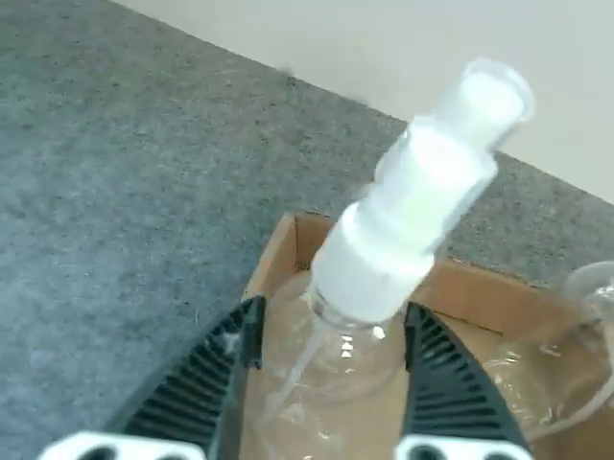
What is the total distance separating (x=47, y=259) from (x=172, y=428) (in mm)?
183

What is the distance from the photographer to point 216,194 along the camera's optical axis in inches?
10.25

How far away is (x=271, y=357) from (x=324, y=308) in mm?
24

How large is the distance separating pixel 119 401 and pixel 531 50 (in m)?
0.288

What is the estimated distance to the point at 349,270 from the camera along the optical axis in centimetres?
9.9

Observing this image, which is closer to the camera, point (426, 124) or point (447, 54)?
point (426, 124)

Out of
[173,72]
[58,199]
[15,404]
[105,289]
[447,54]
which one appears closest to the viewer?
[15,404]

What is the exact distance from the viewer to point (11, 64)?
312 mm

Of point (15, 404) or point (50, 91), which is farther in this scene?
point (50, 91)

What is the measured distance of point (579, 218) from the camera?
283mm

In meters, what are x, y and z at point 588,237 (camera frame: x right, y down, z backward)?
(0.170, 0.004, -0.274)

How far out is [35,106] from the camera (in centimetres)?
28.8

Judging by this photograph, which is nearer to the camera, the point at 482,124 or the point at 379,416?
the point at 482,124

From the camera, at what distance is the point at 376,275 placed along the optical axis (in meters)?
0.098

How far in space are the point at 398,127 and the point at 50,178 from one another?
23.0cm

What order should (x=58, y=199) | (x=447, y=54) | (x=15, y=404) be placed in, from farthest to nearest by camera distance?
(x=447, y=54)
(x=58, y=199)
(x=15, y=404)

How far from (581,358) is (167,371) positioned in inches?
7.14

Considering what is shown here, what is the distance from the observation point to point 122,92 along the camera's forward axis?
307mm

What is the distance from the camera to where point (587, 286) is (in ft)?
0.454

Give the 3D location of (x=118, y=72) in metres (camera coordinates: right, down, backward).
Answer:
(-0.148, -0.117, -0.321)

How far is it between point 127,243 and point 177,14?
0.230 metres

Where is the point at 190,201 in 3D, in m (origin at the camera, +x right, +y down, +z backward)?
(-0.075, -0.017, -0.254)

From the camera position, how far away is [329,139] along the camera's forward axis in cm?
30.3
